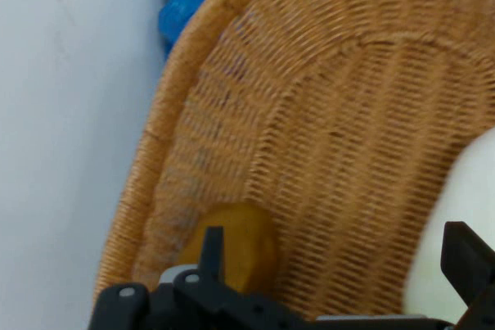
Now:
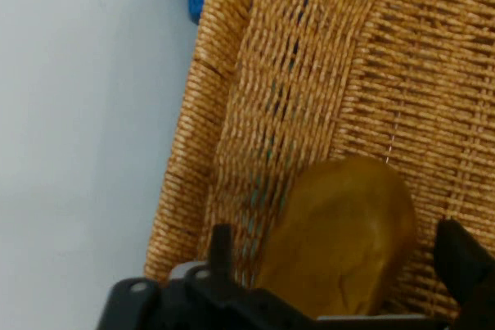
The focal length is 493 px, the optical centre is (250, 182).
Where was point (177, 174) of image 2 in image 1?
[127, 202]
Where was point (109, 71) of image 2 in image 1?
[94, 125]
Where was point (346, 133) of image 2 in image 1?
[249, 185]
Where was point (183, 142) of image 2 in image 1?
[132, 182]
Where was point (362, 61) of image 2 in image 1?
[263, 138]
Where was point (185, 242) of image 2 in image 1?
[129, 248]
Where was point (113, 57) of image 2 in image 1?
[99, 115]
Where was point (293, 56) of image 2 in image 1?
[217, 130]
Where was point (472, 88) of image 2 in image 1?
[327, 164]
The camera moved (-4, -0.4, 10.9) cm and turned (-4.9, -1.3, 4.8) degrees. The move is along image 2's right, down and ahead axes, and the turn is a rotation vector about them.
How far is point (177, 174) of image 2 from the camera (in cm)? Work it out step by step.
Match in image 1: (127, 202)
Lens distortion: small
With the camera's turn undone = (127, 202) rotated by (4.9, 1.3, -4.8) degrees = (139, 170)
Disparity in x = 139 − 177 = -38 px
Pixels from centre = 139 − 250 = -111 px
Depth = (focal length × move right − pixels from centre × move ahead) / disparity = (493 × (-4) − (-111) × 10.9) / (-38) = (-1972 − (-1209.9)) / (-38) = -762.1 / (-38) = 20.1 cm
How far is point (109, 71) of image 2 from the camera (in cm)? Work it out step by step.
Match in image 1: (94, 125)
Lens distortion: small
With the camera's turn undone = (94, 125) rotated by (4.9, 1.3, -4.8) degrees = (98, 95)
Disparity in y = 95 − 71 = 24 px
Pixels from centre = 95 − 182 = -87 px
Depth = (focal length × move down − pixels from centre × move ahead) / disparity = (493 × (-0.4) − (-87) × 10.9) / 24 = (-197.2 − (-948.3)) / 24 = 751.1 / 24 = 31.3 cm
